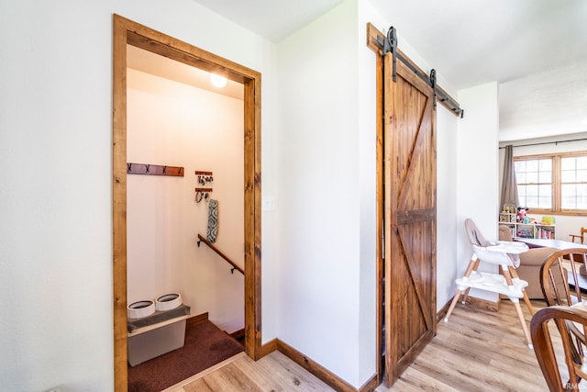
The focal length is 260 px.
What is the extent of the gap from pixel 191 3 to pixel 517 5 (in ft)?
6.96

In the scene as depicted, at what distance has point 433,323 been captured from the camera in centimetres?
231

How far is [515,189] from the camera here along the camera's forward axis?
629cm

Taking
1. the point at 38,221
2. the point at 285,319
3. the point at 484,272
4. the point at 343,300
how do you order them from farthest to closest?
the point at 484,272 → the point at 285,319 → the point at 343,300 → the point at 38,221

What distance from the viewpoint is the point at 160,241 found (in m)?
2.62

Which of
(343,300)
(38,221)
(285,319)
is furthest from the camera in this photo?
(285,319)

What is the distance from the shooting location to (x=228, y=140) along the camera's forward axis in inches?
124

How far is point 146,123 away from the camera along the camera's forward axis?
2539 millimetres

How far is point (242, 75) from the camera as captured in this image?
6.32ft

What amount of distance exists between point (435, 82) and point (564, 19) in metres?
0.86

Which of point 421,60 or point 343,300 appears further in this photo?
point 421,60

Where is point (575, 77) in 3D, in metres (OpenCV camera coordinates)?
(3.13, -1.31, 2.90)

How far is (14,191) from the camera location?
1.13 metres

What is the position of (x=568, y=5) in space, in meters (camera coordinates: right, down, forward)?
(1.83, -1.27, 1.74)

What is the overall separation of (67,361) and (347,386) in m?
1.52

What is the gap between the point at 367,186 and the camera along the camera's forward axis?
1.66 meters

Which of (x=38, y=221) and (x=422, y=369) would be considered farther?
(x=422, y=369)

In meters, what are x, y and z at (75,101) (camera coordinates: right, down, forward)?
(-1.06, -0.46, 1.27)

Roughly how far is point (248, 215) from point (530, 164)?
24.2 feet

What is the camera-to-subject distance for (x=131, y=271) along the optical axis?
244 centimetres

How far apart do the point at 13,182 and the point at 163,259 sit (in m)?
1.65

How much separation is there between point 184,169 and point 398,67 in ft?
7.27

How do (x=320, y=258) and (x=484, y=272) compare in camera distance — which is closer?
(x=320, y=258)
